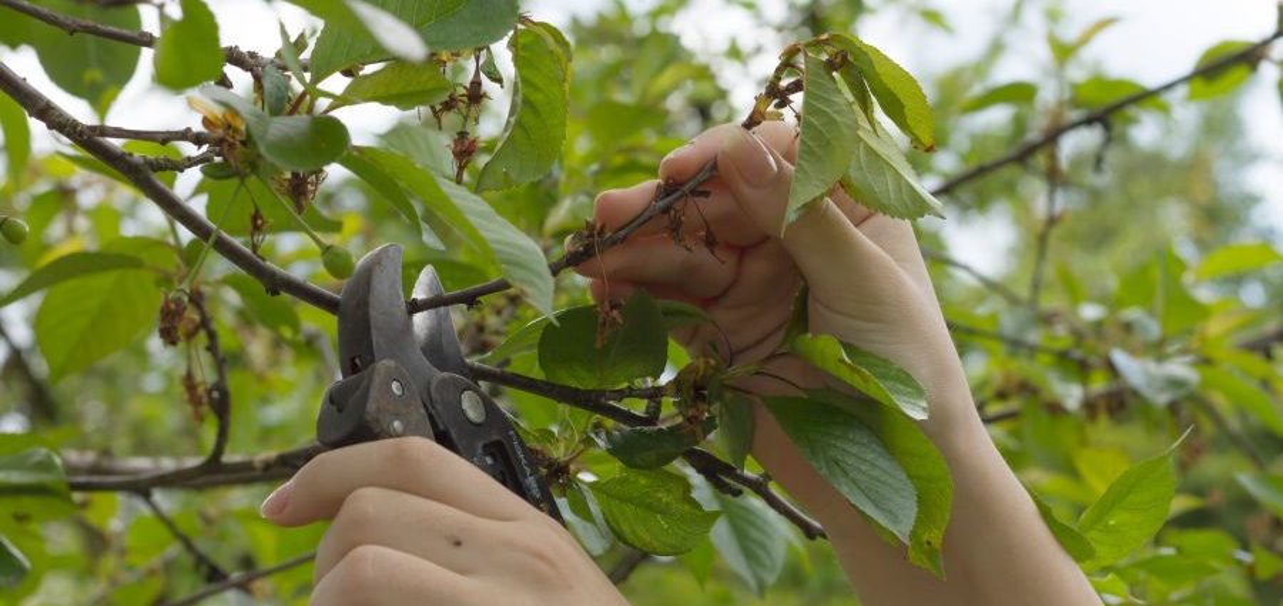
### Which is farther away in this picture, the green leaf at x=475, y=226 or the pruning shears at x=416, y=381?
the pruning shears

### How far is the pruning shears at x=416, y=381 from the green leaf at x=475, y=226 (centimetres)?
approximately 11.2 centimetres

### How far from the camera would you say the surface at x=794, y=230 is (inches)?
approximately 28.3 inches

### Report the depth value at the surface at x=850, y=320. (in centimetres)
approximately 73.7 centimetres

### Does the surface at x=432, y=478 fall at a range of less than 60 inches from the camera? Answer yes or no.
yes

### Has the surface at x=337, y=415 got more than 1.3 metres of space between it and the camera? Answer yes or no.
no

